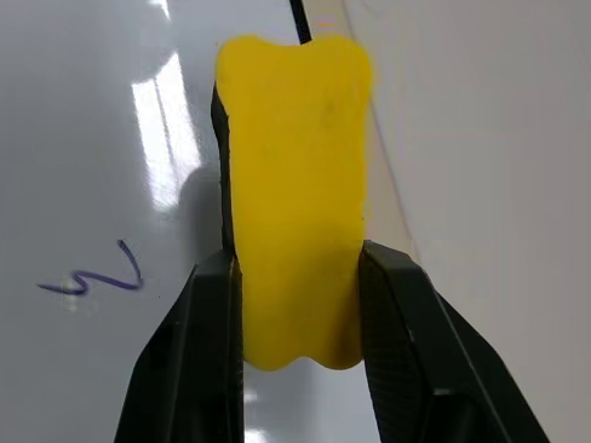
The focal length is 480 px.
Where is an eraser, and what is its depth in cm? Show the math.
Position in the image: (300, 196)
Edge pixels: (294, 46), (294, 360)
Size in the image = 360 - 46 = 314 px
Real size ≈ 6.2 cm
Distance from the camera = focal length × real size / size in the image = 480 × 6.2 / 314 = 9.5 cm
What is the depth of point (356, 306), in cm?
9.3
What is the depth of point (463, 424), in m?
0.063
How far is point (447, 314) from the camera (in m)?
0.072
